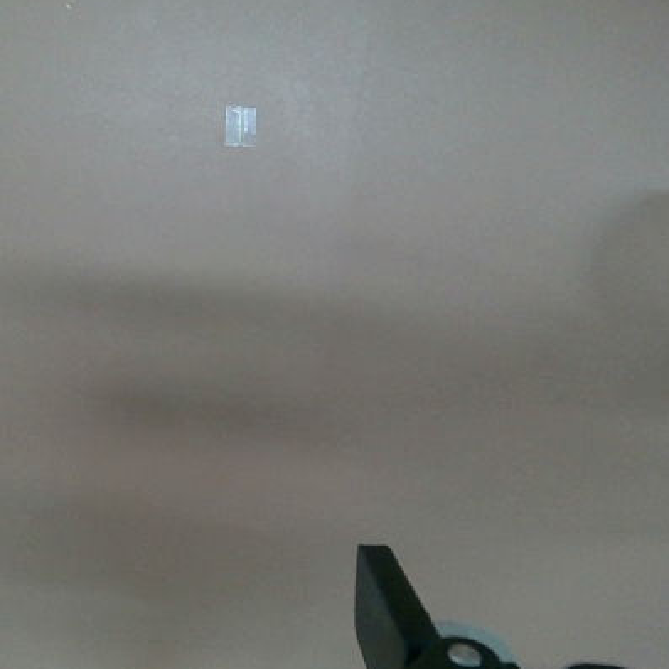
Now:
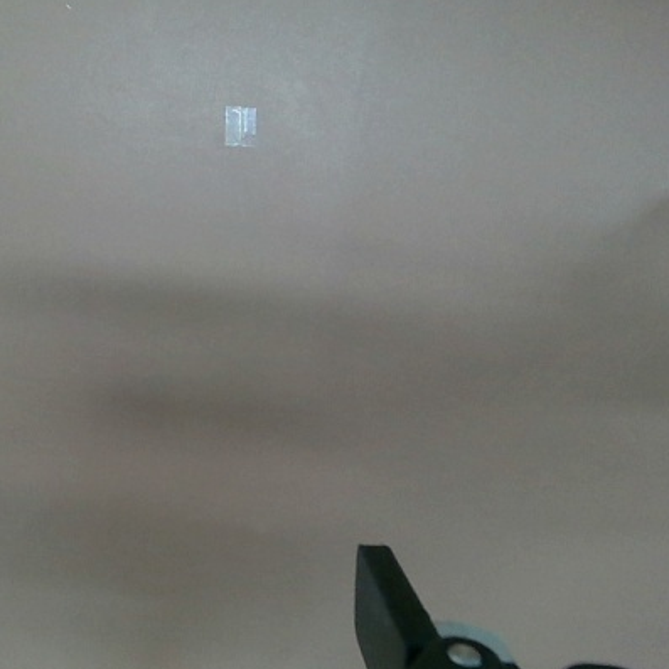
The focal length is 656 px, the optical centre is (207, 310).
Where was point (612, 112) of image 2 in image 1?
[610, 111]
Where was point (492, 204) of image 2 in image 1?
[492, 204]
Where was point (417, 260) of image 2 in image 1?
[416, 259]
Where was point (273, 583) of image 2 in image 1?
[274, 583]
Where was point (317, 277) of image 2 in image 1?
[317, 276]
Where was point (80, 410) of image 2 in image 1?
[80, 410]
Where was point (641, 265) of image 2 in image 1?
[639, 264]
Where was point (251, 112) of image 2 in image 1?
[252, 112]
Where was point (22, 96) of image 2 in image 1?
[23, 96]
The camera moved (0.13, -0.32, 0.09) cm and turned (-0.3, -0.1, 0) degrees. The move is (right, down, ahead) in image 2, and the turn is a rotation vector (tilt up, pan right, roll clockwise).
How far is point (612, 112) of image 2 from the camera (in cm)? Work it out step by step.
Same point in image 1: (610, 111)
Lens distortion: small
Corrected for the turn = (610, 111) rotated by (0.3, 0.1, 0) degrees = (612, 107)
Shift in y = 107 - 112 = -5 px, too small to triangulate
Depth ≈ 50.4 cm
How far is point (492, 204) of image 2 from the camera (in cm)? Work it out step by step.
Same point in image 1: (492, 204)
Lens distortion: small
Corrected for the turn = (492, 204) rotated by (0.3, 0.1, 0) degrees = (494, 200)
Shift in y = 200 - 204 = -4 px, too small to triangulate
Depth ≈ 52.4 cm
